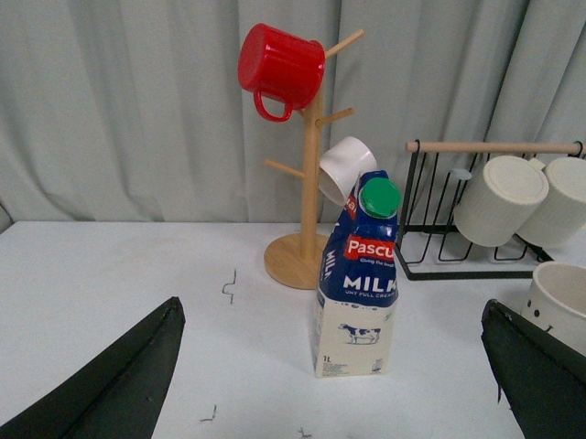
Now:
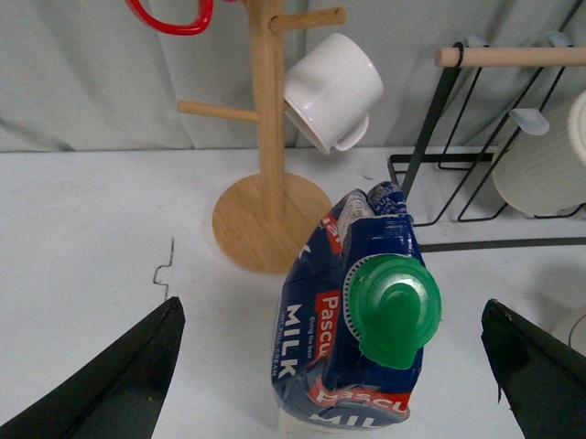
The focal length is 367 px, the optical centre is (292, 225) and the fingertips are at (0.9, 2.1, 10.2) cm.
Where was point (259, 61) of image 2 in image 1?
[308, 142]
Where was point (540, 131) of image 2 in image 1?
[467, 177]
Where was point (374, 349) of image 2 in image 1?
[373, 207]
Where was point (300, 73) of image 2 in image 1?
[329, 155]
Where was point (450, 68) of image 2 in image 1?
[414, 153]
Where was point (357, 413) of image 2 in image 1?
[369, 273]
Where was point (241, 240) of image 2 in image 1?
[285, 268]
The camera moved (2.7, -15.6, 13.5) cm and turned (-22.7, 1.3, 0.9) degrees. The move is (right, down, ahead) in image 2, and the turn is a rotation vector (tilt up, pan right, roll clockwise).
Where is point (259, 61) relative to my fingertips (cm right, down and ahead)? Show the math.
Match in image 1: (308, 142)
Lens distortion: small
Without the rotation = (308, 142) rotated by (22.7, -1.3, -0.9) degrees = (299, -36)
Parallax in y = -36 - 61 = -97 px
Pixels from centre = -36 - 225 = -261 px
Depth = (focal length * move down - pixels from centre * move ahead) / parallax = (367 * (-15.6) - (-261) * 13.5) / (-97) = (-5725.2 - (-3523.5)) / (-97) = -2201.7 / (-97) = 22.7 cm
Right of the camera = (x - centre x) * depth / focal length = (259 - 292) * 22.7 / 367 = -2.0 cm
Down from the camera = (y - centre y) * depth / focal length = (61 - 225) * 22.7 / 367 = -10.1 cm
From the fingertips = (right, down, depth) - fingertips = (-2.0, -10.1, 22.7) - (0.9, 2.1, 10.2) = (-2.9, -12.2, 12.5) cm
Between the fingers? no
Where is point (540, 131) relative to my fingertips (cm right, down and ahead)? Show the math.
Match in image 1: (467, 177)
Lens distortion: small
Without the rotation = (467, 177) rotated by (22.7, -1.3, -0.9) degrees = (480, 10)
Parallax in y = 10 - 131 = -121 px
Pixels from centre = 10 - 225 = -215 px
Depth = (focal length * move down - pixels from centre * move ahead) / parallax = (367 * (-15.6) - (-215) * 13.5) / (-121) = (-5725.2 - (-2902.5)) / (-121) = -2822.7 / (-121) = 23.3 cm
Right of the camera ≈ 15.9 cm
Down from the camera ≈ -6.1 cm
From the fingertips = (right, down, depth) - fingertips = (15.9, -6.1, 23.3) - (0.9, 2.1, 10.2) = (15.0, -8.2, 13.1) cm
Between the fingers? no
